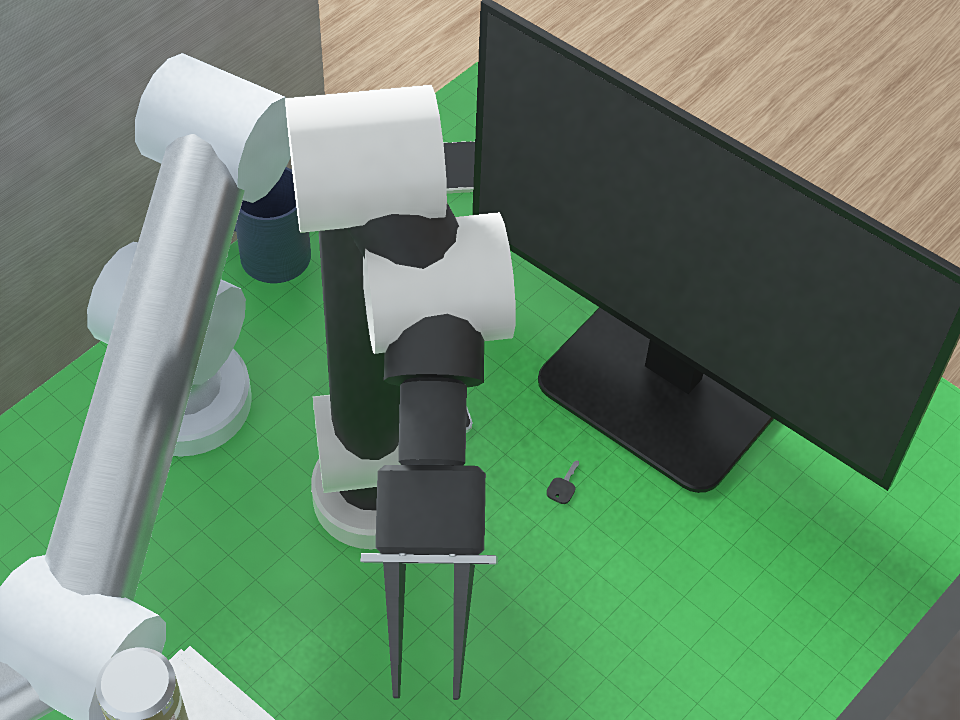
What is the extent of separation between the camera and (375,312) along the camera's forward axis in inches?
42.73

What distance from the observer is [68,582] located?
1249 mm

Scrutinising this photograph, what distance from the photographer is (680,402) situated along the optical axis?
64.76 inches

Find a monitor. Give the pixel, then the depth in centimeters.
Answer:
(702,272), 148.5 centimeters

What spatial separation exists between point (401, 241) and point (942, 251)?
1.968 meters

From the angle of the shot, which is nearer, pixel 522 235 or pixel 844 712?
pixel 844 712

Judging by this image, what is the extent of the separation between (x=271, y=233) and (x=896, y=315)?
65.1cm

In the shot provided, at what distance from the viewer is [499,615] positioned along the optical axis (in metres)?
1.511

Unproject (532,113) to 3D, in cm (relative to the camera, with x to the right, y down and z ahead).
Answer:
(4.9, -22.9, 149.7)

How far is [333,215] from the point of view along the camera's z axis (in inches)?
41.56

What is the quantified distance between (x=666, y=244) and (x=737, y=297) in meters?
0.082

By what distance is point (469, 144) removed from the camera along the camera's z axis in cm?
184.5

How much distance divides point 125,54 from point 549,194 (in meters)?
0.624

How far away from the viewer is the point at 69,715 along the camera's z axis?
123.2 centimetres

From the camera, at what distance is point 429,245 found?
3.552 ft

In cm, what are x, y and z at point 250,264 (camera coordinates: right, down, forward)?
(-24.4, -10.2, 171.7)

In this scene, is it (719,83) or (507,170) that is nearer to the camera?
(507,170)
